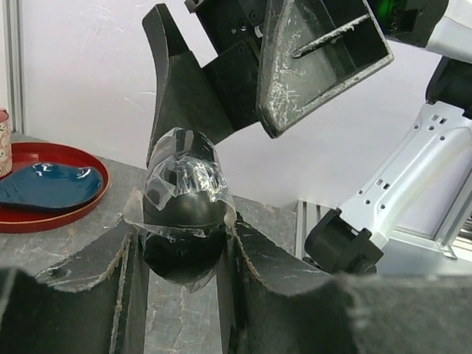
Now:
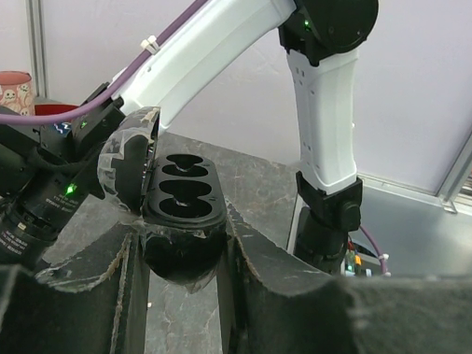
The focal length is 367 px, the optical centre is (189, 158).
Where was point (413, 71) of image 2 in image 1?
[409, 114]
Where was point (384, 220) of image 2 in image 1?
[387, 270]
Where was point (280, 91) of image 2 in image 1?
hidden
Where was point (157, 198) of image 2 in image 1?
moved
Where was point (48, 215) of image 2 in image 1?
moved
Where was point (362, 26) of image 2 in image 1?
moved
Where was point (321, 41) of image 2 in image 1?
moved
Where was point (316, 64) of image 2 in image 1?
moved
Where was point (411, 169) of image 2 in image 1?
[408, 212]
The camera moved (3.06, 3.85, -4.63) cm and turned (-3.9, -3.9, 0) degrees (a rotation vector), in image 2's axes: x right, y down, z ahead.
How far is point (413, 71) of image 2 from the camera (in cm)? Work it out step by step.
In image 1: (409, 114)
Lens distortion: small
With the camera's turn undone = (409, 114) rotated by (3.9, 3.9, 0) degrees = (447, 86)
Disparity in x = 447 - 413 = 34 px
Pixels from centre = 447 - 189 = 258 px
Depth = (focal length * move right - pixels from centre * move ahead) / disparity = (367 * 3.06 - 258 * (-4.63)) / 34 = (1123.02 - (-1194.54)) / 34 = 2317.56 / 34 = 68.2 cm
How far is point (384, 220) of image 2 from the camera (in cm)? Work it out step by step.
In image 1: (387, 270)
Lens distortion: small
With the camera's turn undone = (387, 270) rotated by (3.9, 3.9, 0) degrees = (416, 247)
Disparity in x = 416 - 384 = 32 px
Pixels from centre = 416 - 189 = 227 px
Depth = (focal length * move right - pixels from centre * move ahead) / disparity = (367 * 3.06 - 227 * (-4.63)) / 32 = (1123.02 - (-1051.01)) / 32 = 2174.03 / 32 = 67.9 cm
